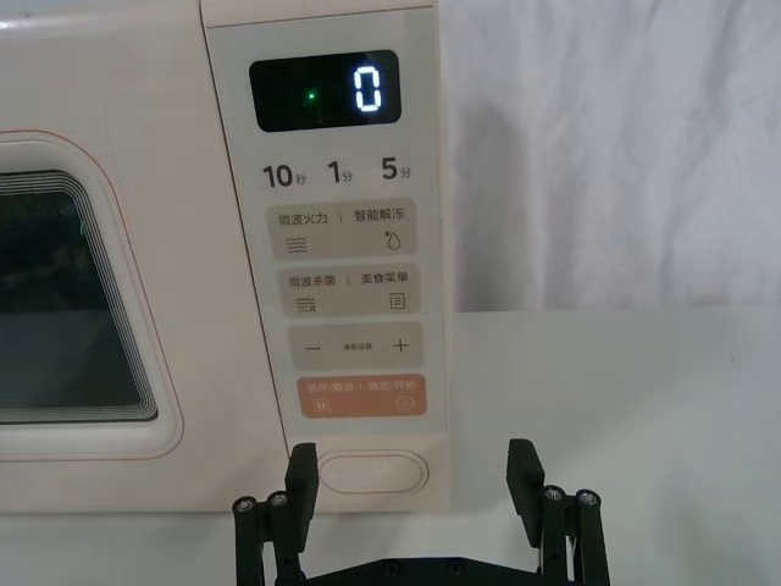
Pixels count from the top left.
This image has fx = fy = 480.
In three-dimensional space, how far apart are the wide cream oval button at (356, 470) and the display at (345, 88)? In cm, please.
About 17.6 cm.
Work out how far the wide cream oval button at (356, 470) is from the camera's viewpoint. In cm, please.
Maybe 24.0 cm.
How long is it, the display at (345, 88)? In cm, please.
About 5.2 cm, I think.
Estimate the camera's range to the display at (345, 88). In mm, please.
I'd say 168 mm.
